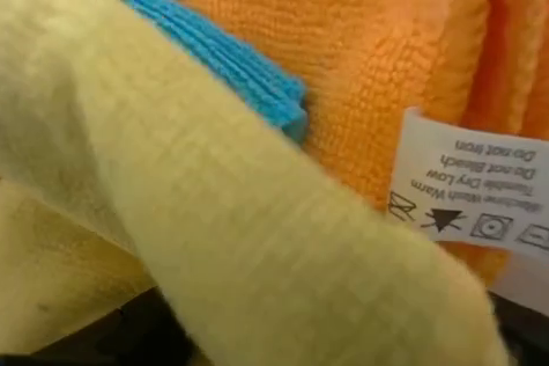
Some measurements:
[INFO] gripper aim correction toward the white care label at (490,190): right: 3.4 cm, up: 3.2 cm
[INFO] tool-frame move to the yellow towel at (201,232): left: 2.4 cm, up: 3.0 cm, back: 3.9 cm
